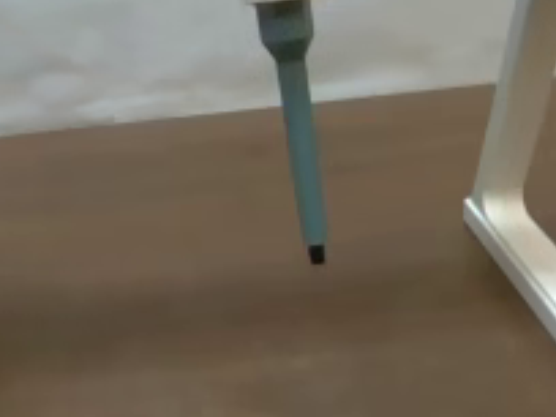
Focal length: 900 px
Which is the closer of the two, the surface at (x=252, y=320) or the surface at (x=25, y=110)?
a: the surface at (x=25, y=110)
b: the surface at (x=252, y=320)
b
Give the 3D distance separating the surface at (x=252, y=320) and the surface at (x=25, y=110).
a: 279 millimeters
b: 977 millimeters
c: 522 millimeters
a
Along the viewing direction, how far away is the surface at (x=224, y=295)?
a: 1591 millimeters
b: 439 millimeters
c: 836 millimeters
b
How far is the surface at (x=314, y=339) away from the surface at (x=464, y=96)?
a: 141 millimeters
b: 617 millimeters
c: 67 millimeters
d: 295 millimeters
d
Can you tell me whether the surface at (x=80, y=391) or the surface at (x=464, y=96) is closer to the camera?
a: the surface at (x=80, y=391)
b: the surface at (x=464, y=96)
a
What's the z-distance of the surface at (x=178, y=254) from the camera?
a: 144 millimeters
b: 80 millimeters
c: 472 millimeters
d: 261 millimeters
c
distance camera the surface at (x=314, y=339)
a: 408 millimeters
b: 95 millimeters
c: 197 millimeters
a
